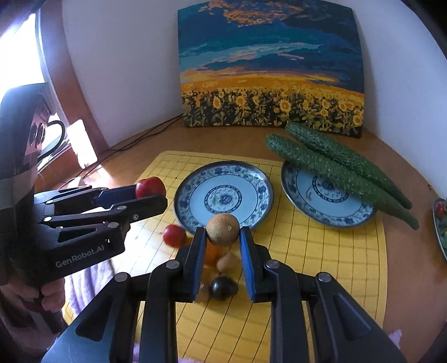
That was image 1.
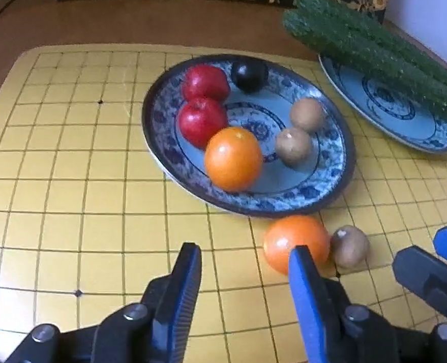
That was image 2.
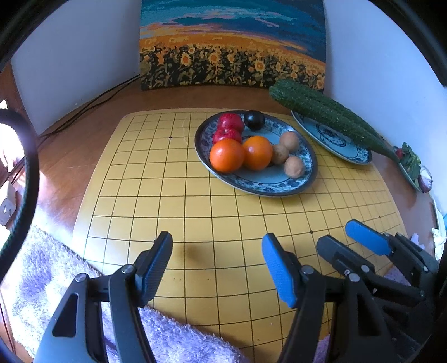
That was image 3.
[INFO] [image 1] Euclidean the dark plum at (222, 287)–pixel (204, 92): 433 millimeters
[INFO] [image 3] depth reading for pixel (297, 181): 167 millimeters
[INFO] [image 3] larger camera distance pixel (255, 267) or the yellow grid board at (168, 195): The yellow grid board at (168, 195)
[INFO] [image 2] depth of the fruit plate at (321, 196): 182 millimeters
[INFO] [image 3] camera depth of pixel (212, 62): 300 millimeters
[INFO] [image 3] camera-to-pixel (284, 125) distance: 220 millimeters
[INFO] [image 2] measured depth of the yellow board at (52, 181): 165 millimeters
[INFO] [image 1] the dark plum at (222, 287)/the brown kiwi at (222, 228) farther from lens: The dark plum
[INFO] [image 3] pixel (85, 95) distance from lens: 281 millimeters
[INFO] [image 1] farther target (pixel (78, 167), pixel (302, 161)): Pixel (78, 167)
